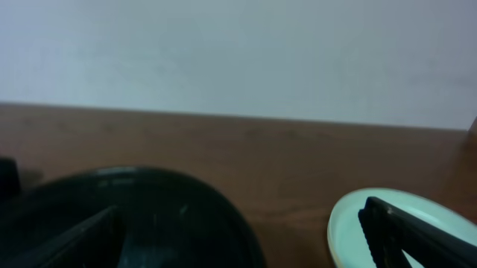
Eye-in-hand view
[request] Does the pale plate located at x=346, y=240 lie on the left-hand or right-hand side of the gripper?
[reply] Looks like right.
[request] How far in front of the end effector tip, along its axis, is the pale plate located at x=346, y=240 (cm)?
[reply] 13.7 centimeters forward.
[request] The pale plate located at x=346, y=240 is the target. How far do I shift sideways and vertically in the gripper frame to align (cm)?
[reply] You'd move 13.1 centimeters right and 16.6 centimeters down.
